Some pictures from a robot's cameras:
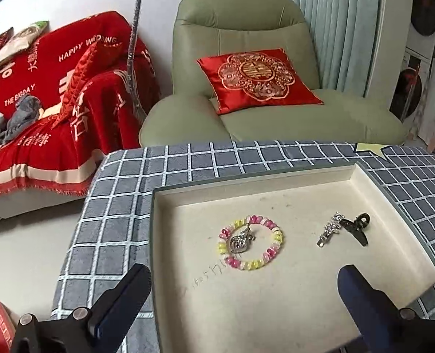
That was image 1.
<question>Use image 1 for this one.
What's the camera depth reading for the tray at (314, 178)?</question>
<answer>approx. 29.4 cm</answer>
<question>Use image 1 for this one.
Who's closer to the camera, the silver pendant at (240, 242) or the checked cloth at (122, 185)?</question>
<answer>the silver pendant</answer>
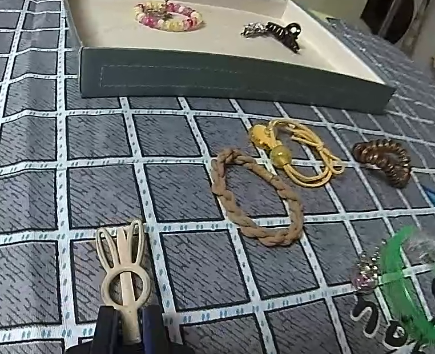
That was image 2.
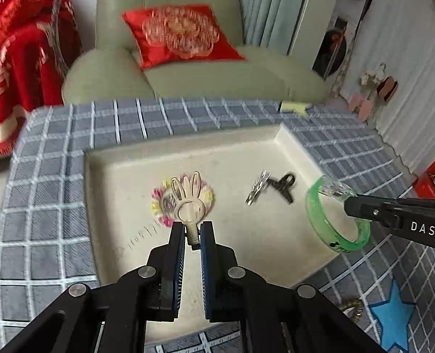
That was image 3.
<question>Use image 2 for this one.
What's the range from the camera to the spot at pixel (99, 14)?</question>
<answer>approx. 29.7 cm</answer>
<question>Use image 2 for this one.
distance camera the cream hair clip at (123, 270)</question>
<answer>approx. 13.1 cm</answer>
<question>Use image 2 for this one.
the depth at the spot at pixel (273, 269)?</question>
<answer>approx. 16.0 cm</answer>
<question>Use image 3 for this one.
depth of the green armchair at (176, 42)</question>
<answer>approx. 70.5 cm</answer>
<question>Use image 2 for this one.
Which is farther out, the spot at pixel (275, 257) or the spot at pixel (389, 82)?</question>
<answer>the spot at pixel (389, 82)</answer>
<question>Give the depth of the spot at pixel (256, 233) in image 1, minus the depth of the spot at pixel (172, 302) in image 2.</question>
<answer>10.5 cm</answer>
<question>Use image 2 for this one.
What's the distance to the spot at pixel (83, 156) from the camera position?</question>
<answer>approx. 17.1 cm</answer>
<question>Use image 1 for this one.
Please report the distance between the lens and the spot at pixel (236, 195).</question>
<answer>approx. 28.5 cm</answer>
